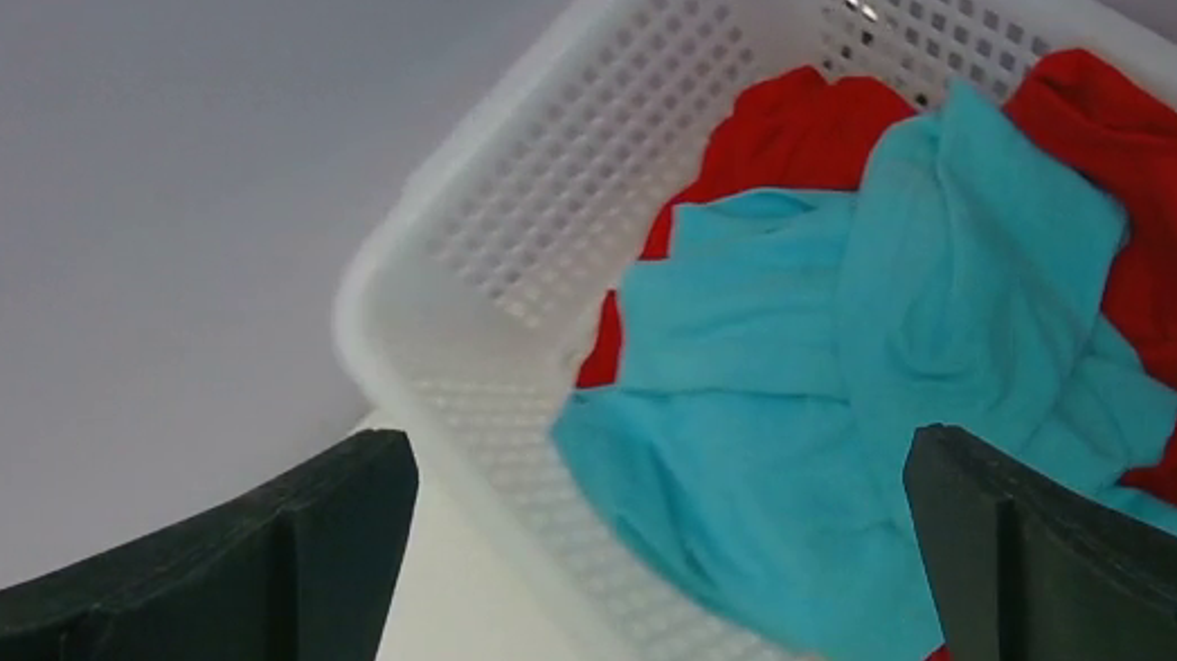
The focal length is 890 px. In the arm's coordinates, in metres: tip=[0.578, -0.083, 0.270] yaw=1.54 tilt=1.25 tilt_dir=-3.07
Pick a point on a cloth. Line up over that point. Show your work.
Cloth: at (811, 327)
Going straight down, the gripper lands at: (824, 559)
Error right in the image ≈ 0.003 m
Error up in the image ≈ 0.080 m
Image right, in the arm's axes = (cos(yaw), sin(yaw)) = (cos(1.54), sin(1.54)) = (0.031, 1.000)
Image up, in the arm's axes = (-sin(yaw), cos(yaw)) = (-1.000, 0.031)
Move = error right · image right + error up · image up = 0.003 · (0.031, 1.000) + 0.080 · (-1.000, 0.031) = (-0.080, 0.005) m
Goal = tip + move = (0.578, -0.083) + (-0.080, 0.005) = (0.498, -0.078) m
Length of the move = √((-0.080)² + 0.005²) = 0.080 m
Already lined up (within 0.02 m)? 0.080 ≥ 0.02, so no
